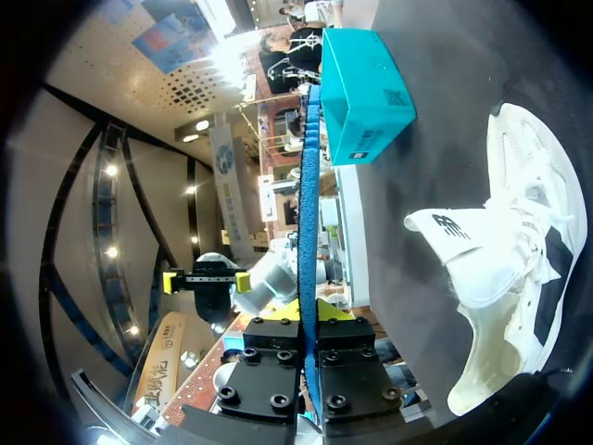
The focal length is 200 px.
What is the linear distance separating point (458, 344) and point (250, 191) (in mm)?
7912

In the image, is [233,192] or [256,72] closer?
[256,72]

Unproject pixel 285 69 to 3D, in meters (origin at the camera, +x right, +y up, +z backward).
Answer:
(-0.750, 5.005, -4.595)

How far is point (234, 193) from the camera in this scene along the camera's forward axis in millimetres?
7314

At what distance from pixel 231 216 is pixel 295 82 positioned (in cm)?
568.8

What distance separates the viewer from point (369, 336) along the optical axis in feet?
0.239

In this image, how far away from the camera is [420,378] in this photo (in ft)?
1.092

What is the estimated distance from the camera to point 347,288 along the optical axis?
1370 mm

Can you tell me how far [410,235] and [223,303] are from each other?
0.431 meters

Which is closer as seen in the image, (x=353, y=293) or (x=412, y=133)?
(x=412, y=133)

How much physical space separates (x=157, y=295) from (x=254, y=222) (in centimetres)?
489.5

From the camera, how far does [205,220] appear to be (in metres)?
7.662

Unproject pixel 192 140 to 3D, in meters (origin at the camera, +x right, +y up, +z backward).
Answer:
(-4.495, 3.355, -5.929)

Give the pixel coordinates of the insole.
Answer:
(308, 213)

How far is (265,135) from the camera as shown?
6.084 m

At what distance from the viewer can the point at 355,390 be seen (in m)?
0.048

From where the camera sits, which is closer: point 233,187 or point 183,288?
point 183,288

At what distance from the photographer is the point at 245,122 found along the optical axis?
5834 millimetres

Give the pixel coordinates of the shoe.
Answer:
(505, 279)
